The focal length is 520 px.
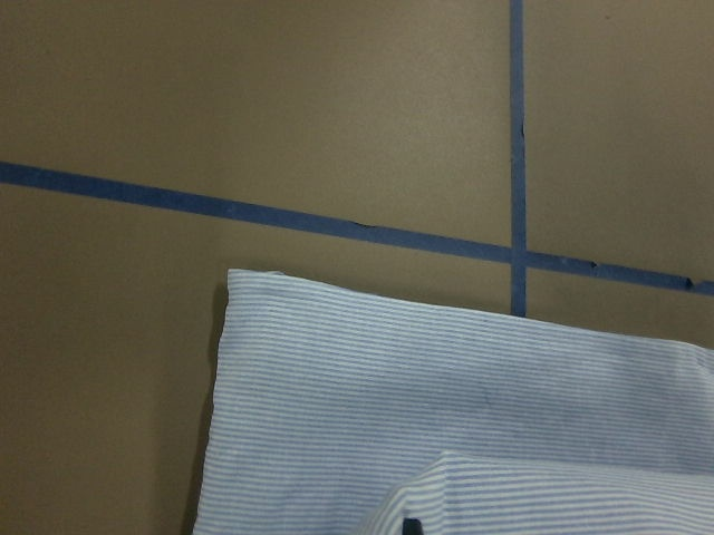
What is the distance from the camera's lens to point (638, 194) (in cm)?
33.6

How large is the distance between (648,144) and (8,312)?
1.252 ft

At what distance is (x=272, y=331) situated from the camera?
24.8 cm

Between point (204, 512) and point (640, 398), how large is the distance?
243 mm

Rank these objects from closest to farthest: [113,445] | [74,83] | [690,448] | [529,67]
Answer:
[113,445]
[74,83]
[690,448]
[529,67]

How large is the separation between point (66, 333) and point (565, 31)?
13.67 inches

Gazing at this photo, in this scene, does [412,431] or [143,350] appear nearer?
[143,350]

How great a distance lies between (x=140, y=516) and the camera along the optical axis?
8.82 inches

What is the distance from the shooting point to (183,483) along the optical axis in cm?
23.1

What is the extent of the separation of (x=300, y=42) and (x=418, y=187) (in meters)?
0.10

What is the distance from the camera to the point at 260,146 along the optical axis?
271 mm

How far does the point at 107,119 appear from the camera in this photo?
0.25 m

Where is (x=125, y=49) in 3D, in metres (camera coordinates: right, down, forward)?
(-0.117, -0.112, 0.262)

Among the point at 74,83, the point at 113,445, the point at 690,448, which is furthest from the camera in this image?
the point at 690,448

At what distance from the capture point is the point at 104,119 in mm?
252

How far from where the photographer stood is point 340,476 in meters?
0.25

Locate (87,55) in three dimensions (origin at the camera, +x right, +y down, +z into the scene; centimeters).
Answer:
(-13.4, -10.7, 25.6)

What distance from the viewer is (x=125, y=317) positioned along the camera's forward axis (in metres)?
0.24

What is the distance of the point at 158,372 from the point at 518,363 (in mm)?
182

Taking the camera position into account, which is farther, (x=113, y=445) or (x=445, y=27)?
(x=445, y=27)

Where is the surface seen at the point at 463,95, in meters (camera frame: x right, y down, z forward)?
(0.064, -0.106, 0.313)

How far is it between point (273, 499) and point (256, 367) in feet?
0.20

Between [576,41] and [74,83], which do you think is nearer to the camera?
[74,83]
